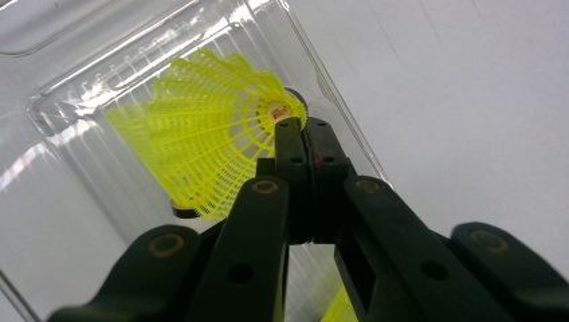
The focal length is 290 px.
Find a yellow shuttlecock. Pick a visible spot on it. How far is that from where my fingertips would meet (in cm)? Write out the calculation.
Where the fingertips would meet: at (297, 148), depth ≈ 10.8 cm
Yellow shuttlecock: at (197, 133), depth ≈ 16.8 cm
Forward = object depth - fingertip depth = 16.8 - 10.8 = 6.0 cm
Right of the fingertips ≈ -5.5 cm
Down from the fingertips ≈ -1.1 cm
Total distance = √(forward² + right² + down²) = √(6.0² + (-5.5)² + (-1.1)²) = 8.2 cm
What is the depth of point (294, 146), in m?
0.103
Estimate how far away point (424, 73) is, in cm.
19.3
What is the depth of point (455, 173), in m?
0.201
